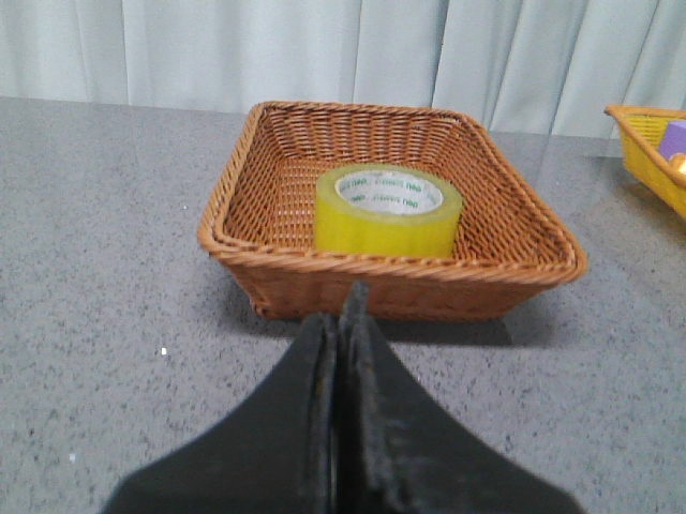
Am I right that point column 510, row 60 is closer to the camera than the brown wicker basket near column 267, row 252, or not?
no
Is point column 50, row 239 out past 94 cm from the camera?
no
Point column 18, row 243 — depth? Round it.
41 cm
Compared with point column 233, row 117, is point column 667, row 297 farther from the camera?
no
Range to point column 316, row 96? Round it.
76 cm
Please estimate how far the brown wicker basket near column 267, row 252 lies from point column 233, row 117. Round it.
49 cm
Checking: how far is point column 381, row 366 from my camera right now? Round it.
9 cm
